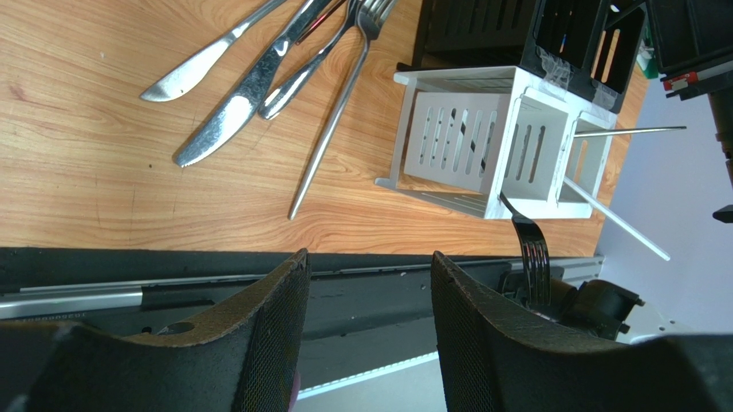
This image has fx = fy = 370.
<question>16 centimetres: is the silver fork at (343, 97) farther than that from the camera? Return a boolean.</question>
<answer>true</answer>
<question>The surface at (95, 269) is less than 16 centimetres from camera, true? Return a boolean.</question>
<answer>false</answer>
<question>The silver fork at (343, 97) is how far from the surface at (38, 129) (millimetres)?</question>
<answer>Around 203 millimetres, point to point.</answer>
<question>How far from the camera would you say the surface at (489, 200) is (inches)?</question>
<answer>The depth is 10.6 inches.</answer>
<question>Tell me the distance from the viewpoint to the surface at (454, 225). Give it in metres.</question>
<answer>Close to 0.466 metres.</answer>
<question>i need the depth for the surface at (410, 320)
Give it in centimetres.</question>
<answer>Maybe 45.5 centimetres.</answer>
